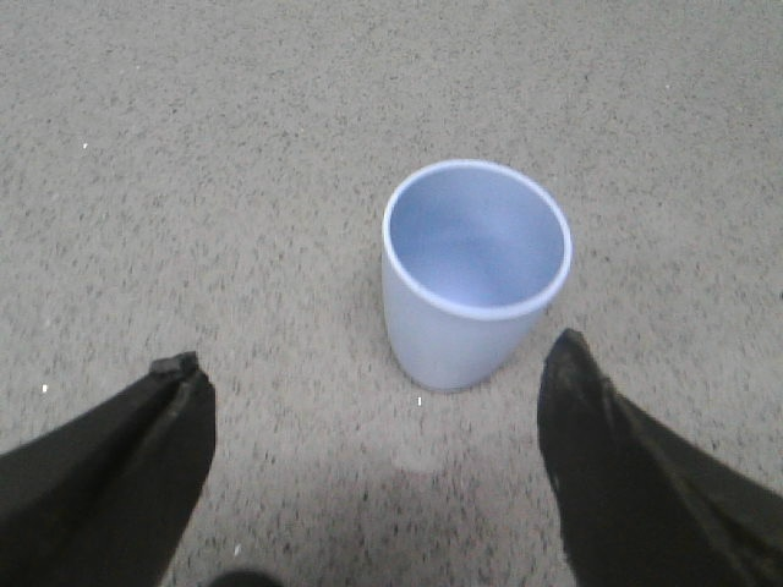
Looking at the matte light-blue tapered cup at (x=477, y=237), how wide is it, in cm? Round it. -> Approximately 7 cm.
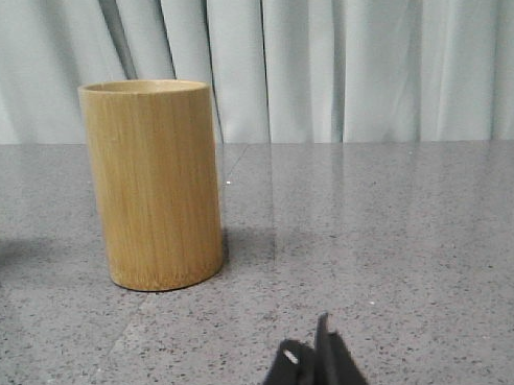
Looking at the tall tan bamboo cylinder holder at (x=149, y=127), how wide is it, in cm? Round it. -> Approximately 8 cm.
